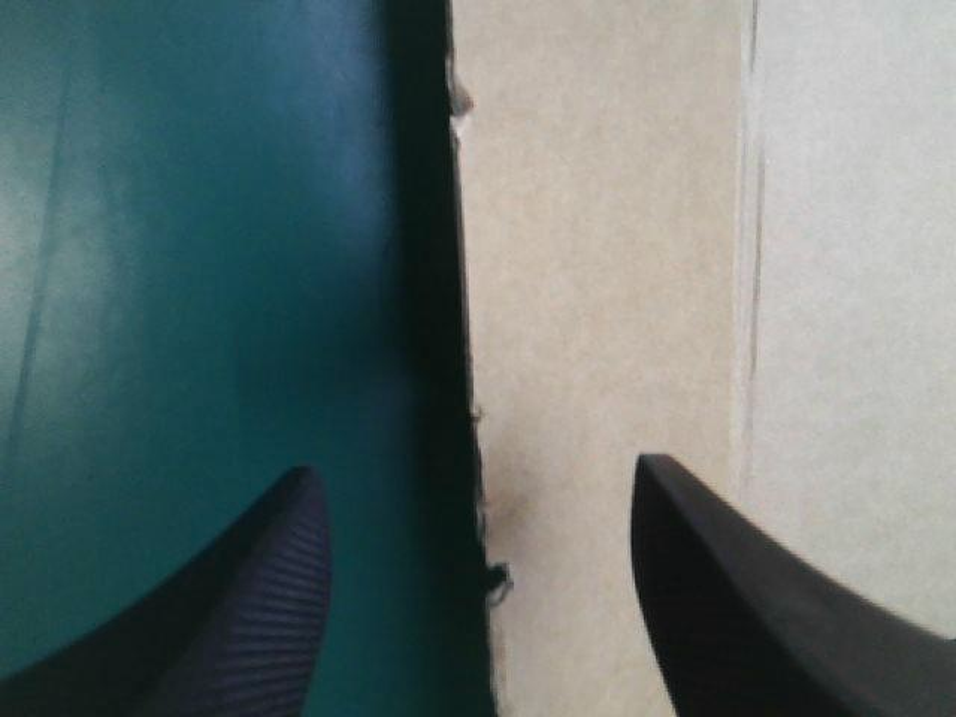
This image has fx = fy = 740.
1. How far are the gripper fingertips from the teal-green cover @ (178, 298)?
92 millimetres
